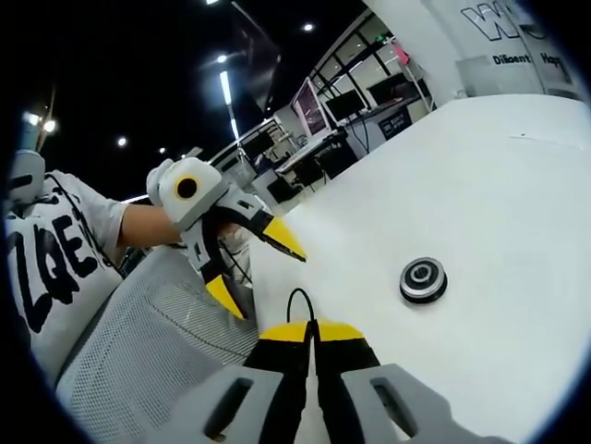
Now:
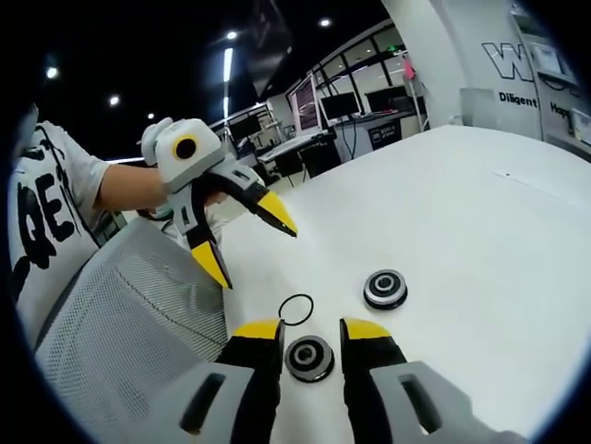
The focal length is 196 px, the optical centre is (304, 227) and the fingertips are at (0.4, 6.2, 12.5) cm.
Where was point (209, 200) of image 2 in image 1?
[222, 231]
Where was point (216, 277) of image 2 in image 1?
[231, 308]
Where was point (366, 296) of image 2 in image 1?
[402, 291]
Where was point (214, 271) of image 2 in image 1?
[229, 303]
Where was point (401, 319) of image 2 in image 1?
[442, 311]
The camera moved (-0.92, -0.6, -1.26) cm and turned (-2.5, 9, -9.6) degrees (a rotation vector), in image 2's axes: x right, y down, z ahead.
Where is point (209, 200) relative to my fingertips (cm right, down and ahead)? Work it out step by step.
Same point in image 1: (222, 231)
Lens distortion: too large to triangulate
Estimated depth ≈ 23.2 cm
Right of the camera ≈ -12.4 cm
Down from the camera ≈ -3.6 cm
Offset = (right, down, depth) - fingertips = (-12.4, -3.6, 23.2) - (0.4, 6.2, 12.5) = (-12.8, -9.8, 10.7) cm
Between the fingers? no
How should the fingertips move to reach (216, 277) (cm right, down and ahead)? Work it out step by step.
Same point in image 1: (231, 308)
Lens distortion: too large to triangulate
Estimated depth ≈ 14.9 cm
Right of the camera ≈ -7.4 cm
Down from the camera ≈ 4.1 cm
Offset = (right, down, depth) - fingertips = (-7.4, 4.1, 14.9) - (0.4, 6.2, 12.5) = (-7.8, -2.1, 2.4) cm
Between the fingers? no
